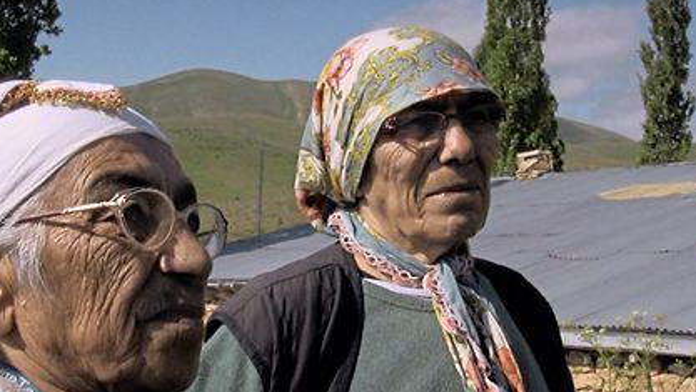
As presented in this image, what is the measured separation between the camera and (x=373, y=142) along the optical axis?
90.5 inches

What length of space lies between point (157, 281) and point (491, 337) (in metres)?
1.07

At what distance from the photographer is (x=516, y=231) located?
12.5 metres

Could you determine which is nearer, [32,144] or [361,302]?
[32,144]

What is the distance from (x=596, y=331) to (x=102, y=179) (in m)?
6.81

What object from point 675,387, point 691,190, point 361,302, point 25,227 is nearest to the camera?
point 25,227

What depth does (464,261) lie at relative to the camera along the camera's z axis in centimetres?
238

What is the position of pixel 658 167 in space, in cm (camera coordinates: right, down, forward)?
(436, -40, 1523)

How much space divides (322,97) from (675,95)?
29.2 m

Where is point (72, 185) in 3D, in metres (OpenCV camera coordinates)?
(-0.35, -0.01, 1.37)

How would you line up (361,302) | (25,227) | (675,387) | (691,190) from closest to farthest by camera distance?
1. (25,227)
2. (361,302)
3. (675,387)
4. (691,190)

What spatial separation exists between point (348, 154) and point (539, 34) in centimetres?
2596

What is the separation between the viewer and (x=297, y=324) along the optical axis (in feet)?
6.95

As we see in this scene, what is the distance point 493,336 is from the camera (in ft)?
7.50

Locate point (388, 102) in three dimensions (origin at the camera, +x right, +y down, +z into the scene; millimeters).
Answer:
(85, -198, 2285)

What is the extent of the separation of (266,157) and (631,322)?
67331 millimetres

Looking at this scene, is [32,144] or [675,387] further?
[675,387]

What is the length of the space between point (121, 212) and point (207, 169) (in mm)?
67155

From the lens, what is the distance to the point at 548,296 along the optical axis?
927 centimetres

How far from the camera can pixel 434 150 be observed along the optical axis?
2.30 meters

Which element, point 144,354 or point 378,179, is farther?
point 378,179

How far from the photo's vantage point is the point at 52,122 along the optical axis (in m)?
1.40

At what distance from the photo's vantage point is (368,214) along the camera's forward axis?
2370 mm
